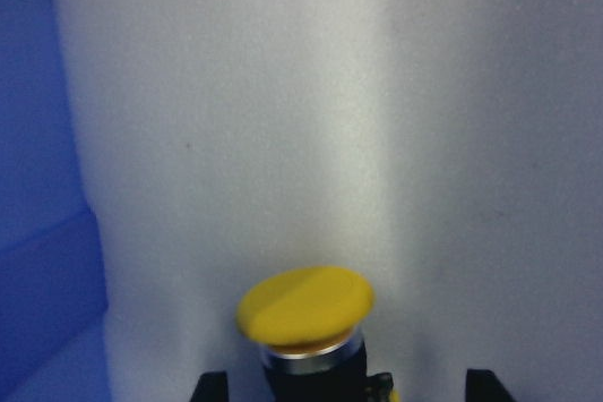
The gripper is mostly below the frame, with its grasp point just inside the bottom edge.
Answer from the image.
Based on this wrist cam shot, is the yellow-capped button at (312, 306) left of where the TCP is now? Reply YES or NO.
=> YES.
